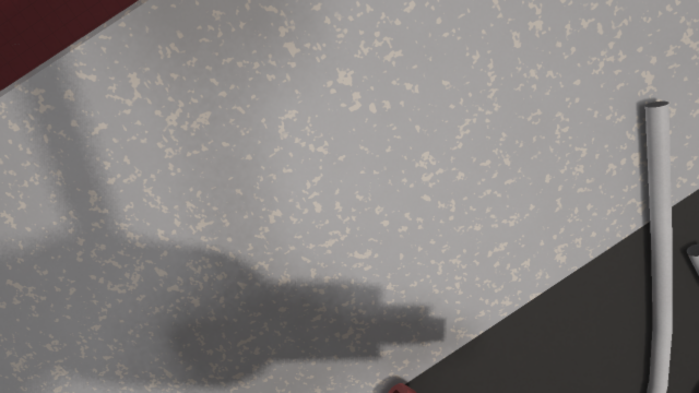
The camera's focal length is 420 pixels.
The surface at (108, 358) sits 0.184m from the camera.
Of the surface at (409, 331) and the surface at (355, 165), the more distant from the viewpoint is the surface at (409, 331).
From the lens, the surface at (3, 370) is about 0.185m away.
